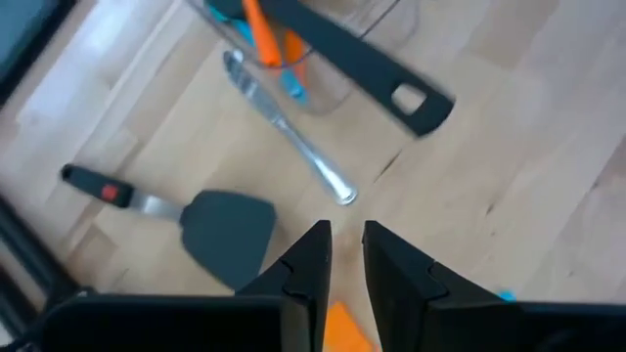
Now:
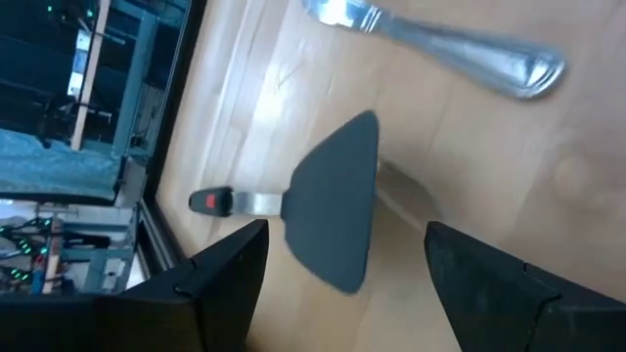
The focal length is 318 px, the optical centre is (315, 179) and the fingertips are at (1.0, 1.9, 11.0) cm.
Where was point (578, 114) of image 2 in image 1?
[355, 217]
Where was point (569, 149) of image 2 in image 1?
[351, 230]
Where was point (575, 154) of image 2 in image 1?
[351, 233]
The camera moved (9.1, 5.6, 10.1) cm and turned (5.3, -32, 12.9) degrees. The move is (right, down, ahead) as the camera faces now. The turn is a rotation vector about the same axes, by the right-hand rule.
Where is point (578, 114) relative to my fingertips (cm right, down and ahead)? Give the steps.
In image 1: (355, 217)
Lens distortion: small
Corrected for the turn = (355, 217) rotated by (-5.3, 32, -12.9) degrees = (591, 226)
Disparity in y = 226 - 114 = 112 px
Pixels from centre = 226 - 179 = 47 px
Depth = (focal length * move down - pixels from centre * move ahead) / disparity = (318 * 5.6 - 47 * 10.1) / 112 = (1780.8 - 474.7) / 112 = 1306.1 / 112 = 11.7 cm
Right of the camera = (x - centre x) * depth / focal length = (578 - 315) * 11.7 / 318 = 9.7 cm
Down from the camera = (y - centre y) * depth / focal length = (114 - 179) * 11.7 / 318 = -2.4 cm
Offset = (right, down, depth) - fingertips = (9.7, -2.4, 11.7) - (1.0, 1.9, 11.0) = (8.7, -4.3, 0.7) cm
If I closed now, would that point be between the fingertips? no
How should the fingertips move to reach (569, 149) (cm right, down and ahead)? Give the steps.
In image 1: (351, 230)
Lens distortion: small
Corrected for the turn = (351, 230) rotated by (-5.3, 32, -12.9) degrees = (589, 244)
Disparity in y = 244 - 149 = 95 px
Pixels from centre = 244 - 179 = 65 px
Depth = (focal length * move down - pixels from centre * move ahead) / disparity = (318 * 5.6 - 65 * 10.1) / 95 = (1780.8 - 656.5) / 95 = 1124.3 / 95 = 11.8 cm
Right of the camera ~ 9.6 cm
Down from the camera ~ -1.1 cm
Offset = (right, down, depth) - fingertips = (9.6, -1.1, 11.8) - (1.0, 1.9, 11.0) = (8.6, -3.0, 0.8) cm
If I closed now, would that point be between the fingertips? no
